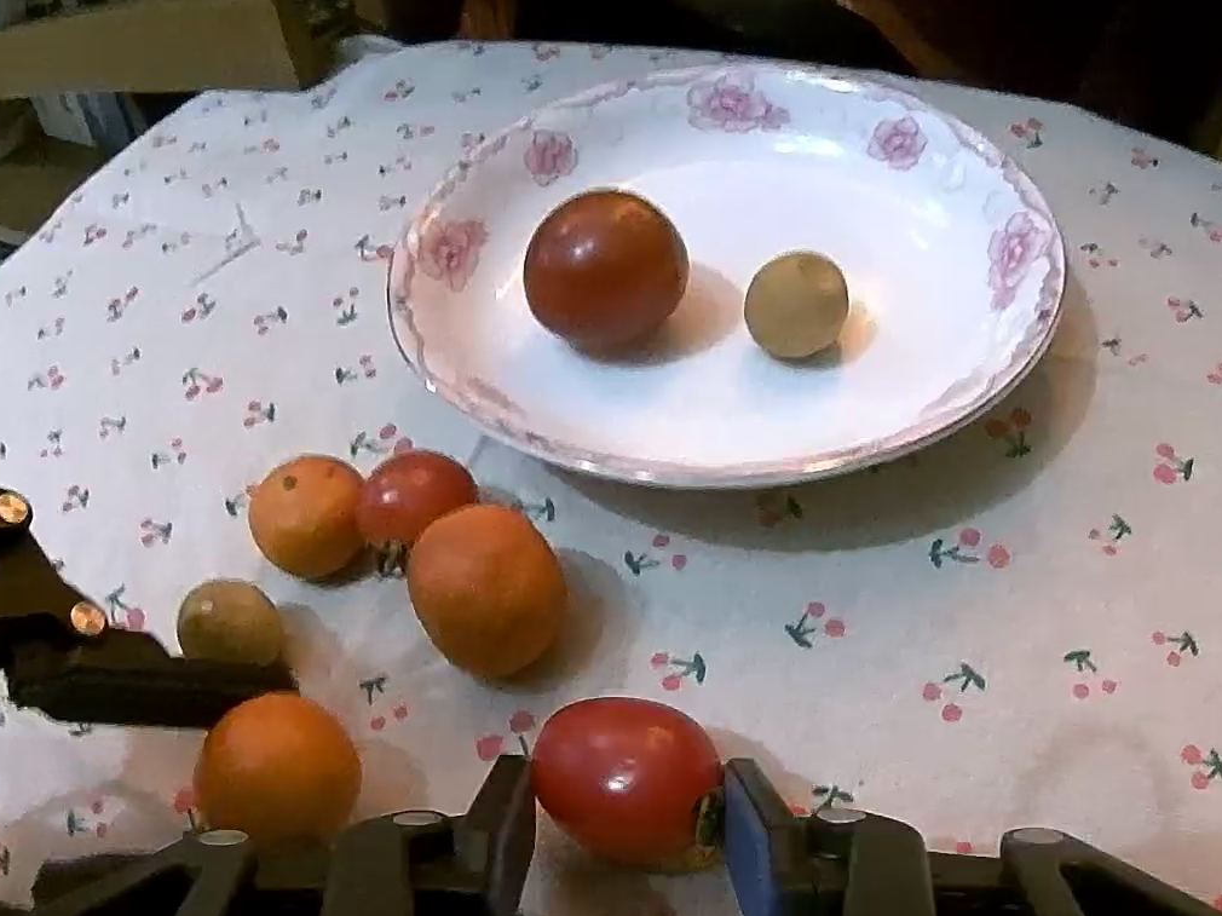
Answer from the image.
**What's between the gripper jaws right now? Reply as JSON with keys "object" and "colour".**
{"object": "tomato", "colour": "red"}

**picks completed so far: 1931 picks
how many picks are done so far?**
1931 picks

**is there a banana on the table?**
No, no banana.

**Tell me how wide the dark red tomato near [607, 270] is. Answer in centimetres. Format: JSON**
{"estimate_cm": 4.3}

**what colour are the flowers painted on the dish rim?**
Pink-purple

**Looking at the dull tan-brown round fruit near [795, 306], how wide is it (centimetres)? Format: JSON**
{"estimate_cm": 2.7}

